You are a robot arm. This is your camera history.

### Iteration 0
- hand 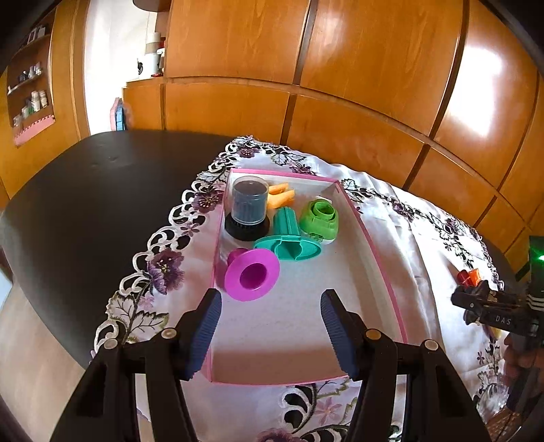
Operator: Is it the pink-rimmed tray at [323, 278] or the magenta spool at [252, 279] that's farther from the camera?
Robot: The pink-rimmed tray.
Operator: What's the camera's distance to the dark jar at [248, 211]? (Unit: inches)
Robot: 9.4 inches.
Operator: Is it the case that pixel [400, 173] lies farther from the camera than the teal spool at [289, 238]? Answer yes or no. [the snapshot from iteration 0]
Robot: Yes.
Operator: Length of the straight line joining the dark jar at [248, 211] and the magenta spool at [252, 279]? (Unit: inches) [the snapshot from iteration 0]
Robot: 3.2 inches.

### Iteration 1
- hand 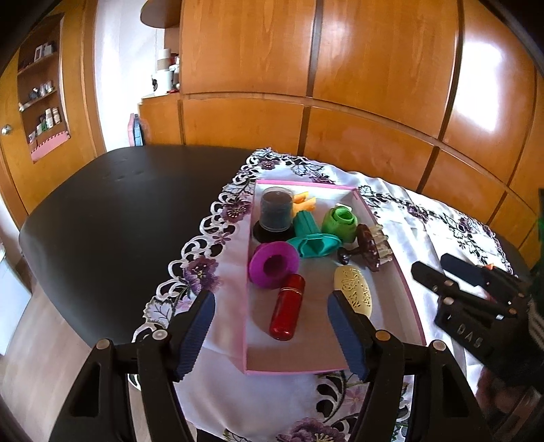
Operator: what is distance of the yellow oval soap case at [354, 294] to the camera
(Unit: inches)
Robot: 8.0 inches.

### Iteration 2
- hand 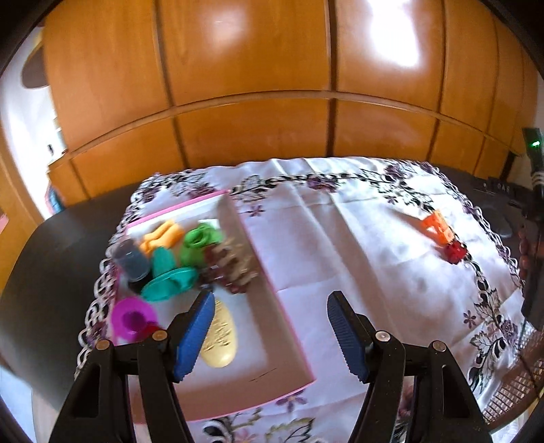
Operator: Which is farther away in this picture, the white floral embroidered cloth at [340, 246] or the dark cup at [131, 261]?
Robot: The white floral embroidered cloth.

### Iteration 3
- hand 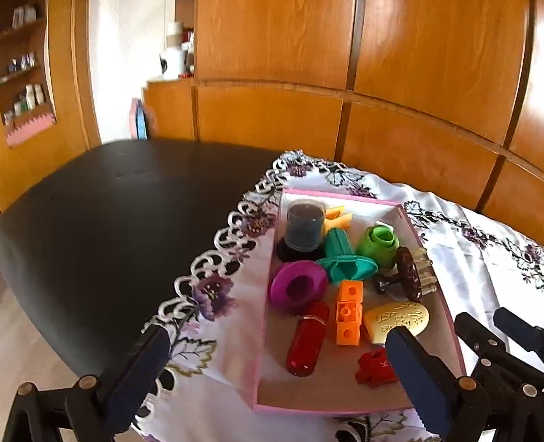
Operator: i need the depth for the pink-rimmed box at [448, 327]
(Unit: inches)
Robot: 8.1 inches.
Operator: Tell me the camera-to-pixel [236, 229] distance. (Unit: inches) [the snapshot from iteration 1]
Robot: 12.3 inches.
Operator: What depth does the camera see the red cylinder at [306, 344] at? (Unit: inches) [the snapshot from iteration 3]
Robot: 7.8 inches.
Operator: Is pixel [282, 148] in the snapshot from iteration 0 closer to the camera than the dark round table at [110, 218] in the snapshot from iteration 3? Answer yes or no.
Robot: No.
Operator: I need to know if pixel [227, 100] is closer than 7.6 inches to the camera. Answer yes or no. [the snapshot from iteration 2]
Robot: No.
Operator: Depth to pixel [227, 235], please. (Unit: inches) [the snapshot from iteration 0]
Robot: 10.3 inches.
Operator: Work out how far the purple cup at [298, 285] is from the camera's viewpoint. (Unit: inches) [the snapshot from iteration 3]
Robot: 9.6 inches.
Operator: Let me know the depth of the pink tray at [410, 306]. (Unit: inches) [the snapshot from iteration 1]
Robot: 7.9 inches.
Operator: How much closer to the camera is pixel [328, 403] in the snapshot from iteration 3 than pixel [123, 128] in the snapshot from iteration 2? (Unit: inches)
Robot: 8.6 inches.
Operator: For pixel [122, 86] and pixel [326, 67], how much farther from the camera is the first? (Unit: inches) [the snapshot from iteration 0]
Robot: 5.9 inches.
